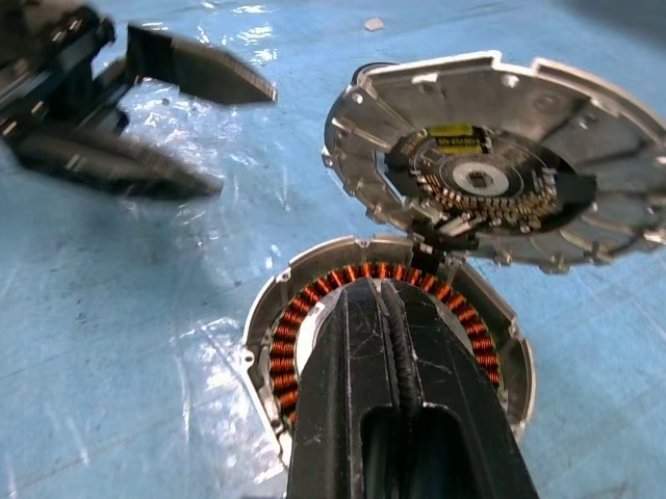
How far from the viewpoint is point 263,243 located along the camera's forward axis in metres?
0.206

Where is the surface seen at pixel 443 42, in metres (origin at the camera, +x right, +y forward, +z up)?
(0.101, 0.359, 0.185)

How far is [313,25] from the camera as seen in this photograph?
37.8 cm

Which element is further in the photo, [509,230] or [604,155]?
[509,230]

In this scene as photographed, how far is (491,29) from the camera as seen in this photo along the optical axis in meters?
0.375

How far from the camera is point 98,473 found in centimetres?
14.0

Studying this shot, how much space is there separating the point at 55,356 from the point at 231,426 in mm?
81

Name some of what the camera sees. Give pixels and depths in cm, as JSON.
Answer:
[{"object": "lid", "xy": [500, 165], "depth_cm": 10.9}]

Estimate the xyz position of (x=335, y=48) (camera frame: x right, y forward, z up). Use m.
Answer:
(0.006, 0.349, 0.174)

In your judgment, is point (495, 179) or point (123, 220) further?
point (123, 220)

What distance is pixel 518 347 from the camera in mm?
137

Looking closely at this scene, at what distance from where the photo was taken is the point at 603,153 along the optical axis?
87mm

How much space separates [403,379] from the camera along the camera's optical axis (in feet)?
0.217

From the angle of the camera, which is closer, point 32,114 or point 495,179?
point 495,179

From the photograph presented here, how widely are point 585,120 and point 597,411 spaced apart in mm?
124

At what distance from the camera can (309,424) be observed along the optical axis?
0.200 feet

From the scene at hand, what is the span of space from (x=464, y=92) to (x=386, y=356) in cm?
5.7

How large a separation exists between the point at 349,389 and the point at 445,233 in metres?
0.093
